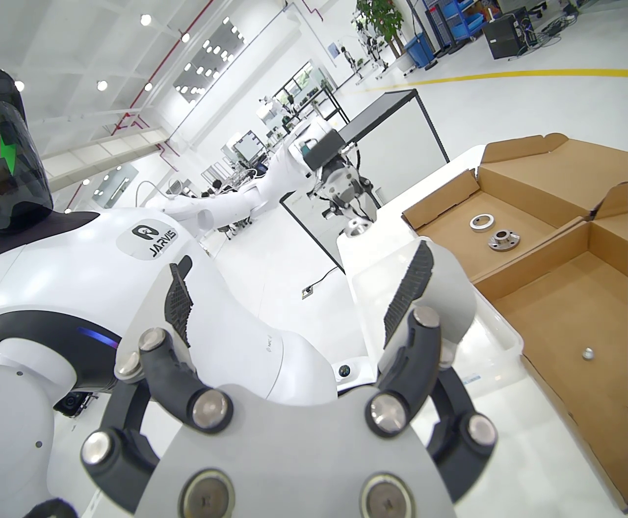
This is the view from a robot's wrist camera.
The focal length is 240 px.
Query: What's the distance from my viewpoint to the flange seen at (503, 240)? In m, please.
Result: 0.465 meters
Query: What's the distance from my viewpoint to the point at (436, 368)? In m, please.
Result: 0.065 meters
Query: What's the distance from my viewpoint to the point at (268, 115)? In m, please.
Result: 5.093 meters
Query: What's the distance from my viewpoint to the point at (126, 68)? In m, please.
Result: 4.208 meters
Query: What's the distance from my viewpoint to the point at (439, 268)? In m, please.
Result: 0.083 meters
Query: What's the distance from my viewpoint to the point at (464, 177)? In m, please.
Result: 0.615 meters
